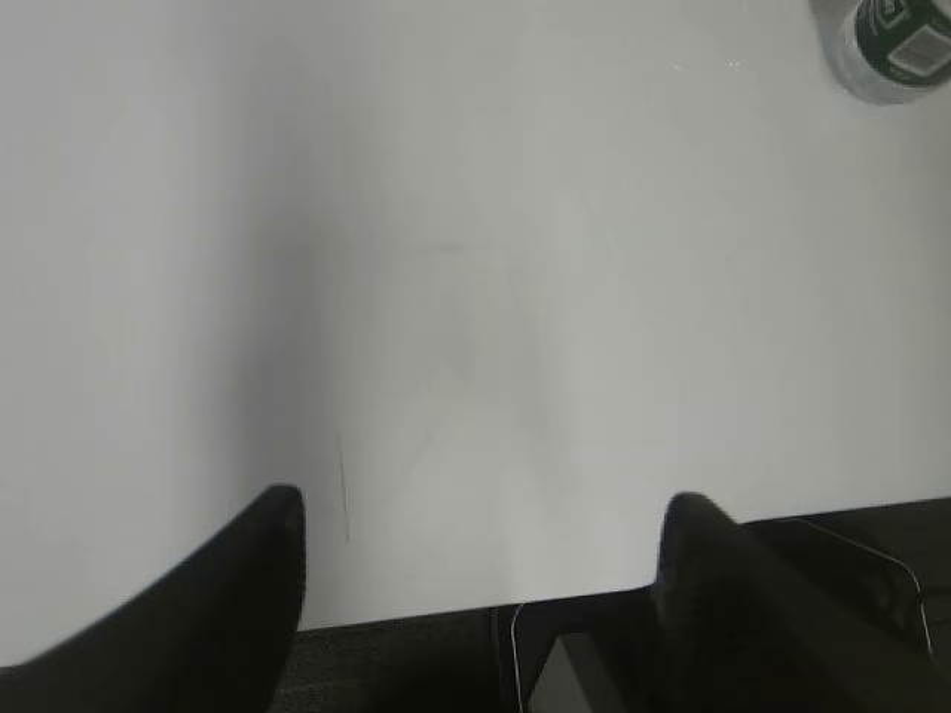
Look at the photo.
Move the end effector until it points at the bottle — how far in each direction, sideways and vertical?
Right by 18.1 cm, then up by 7.5 cm
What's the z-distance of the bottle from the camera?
About 32.7 cm
